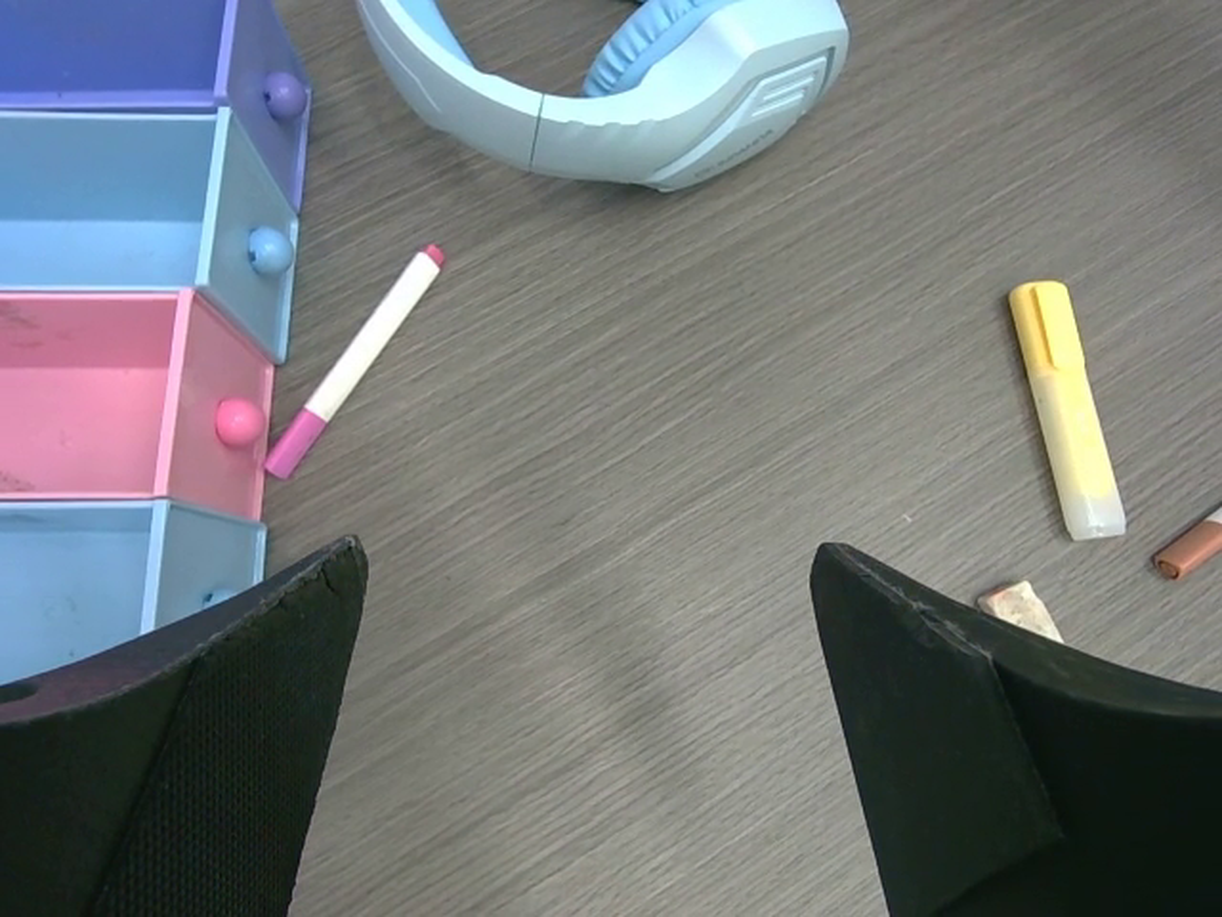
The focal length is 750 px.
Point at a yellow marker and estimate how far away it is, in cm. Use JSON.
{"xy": [1041, 306], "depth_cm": 33.0}
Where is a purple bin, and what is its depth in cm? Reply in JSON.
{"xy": [73, 56], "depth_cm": 34.0}
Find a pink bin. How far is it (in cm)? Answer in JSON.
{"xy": [134, 396], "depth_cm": 32.0}
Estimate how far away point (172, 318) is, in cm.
27.5
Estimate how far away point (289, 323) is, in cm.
33.6
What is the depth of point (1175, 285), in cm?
35.2
